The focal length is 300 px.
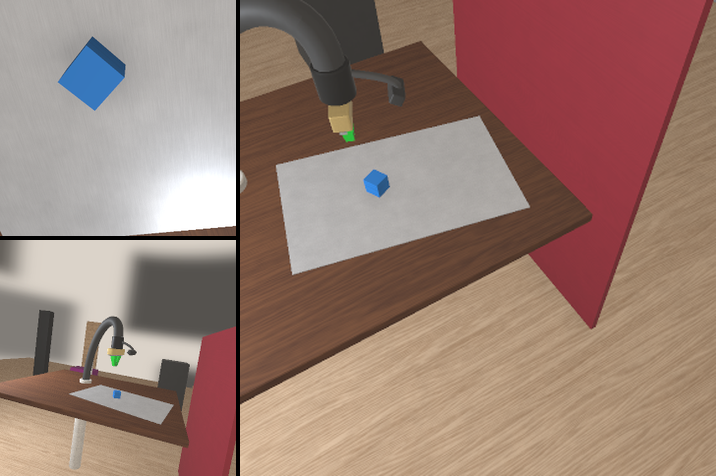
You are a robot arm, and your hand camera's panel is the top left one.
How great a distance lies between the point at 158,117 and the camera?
30.4 cm

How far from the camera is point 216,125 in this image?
0.304 meters

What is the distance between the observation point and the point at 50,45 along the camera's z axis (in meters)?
0.277

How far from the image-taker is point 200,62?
0.278m

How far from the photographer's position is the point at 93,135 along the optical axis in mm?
316

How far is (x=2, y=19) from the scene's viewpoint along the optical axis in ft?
0.883

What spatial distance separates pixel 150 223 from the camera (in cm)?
36.5

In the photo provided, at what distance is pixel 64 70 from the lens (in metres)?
0.287

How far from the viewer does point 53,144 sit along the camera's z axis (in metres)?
0.322

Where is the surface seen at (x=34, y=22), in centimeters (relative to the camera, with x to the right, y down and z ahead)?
(-7.5, -8.5, 26.9)
